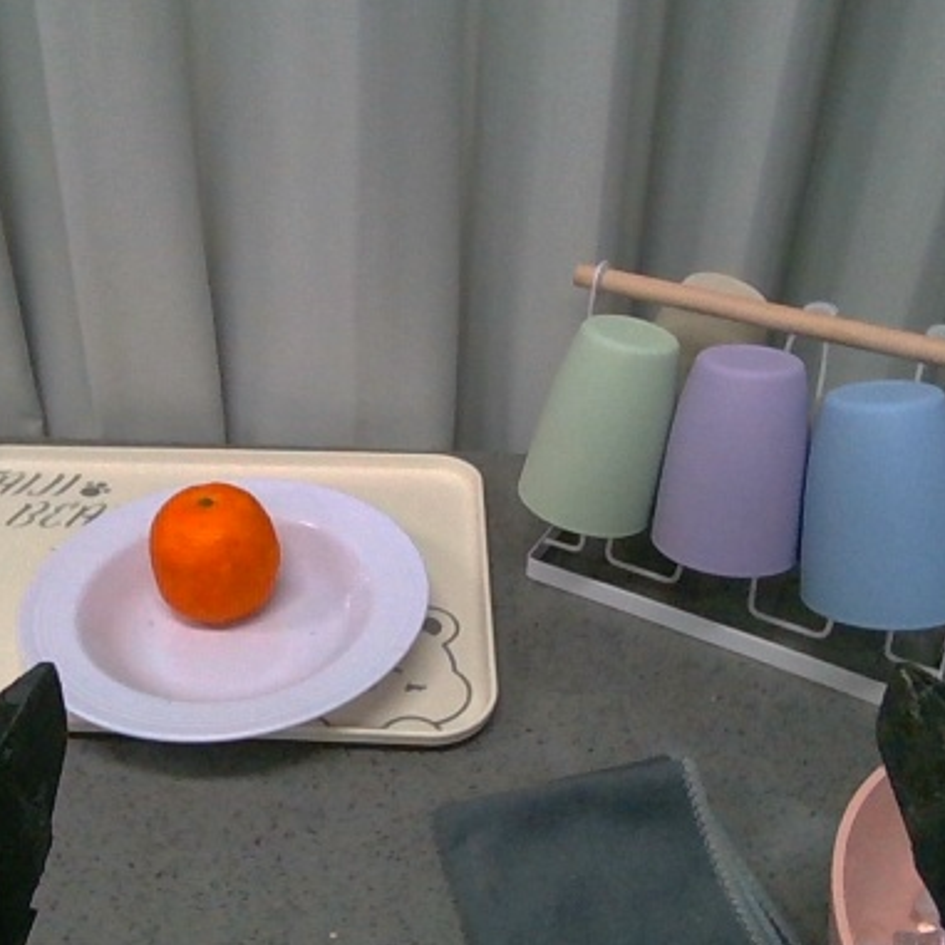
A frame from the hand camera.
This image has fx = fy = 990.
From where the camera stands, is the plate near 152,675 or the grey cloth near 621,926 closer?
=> the grey cloth
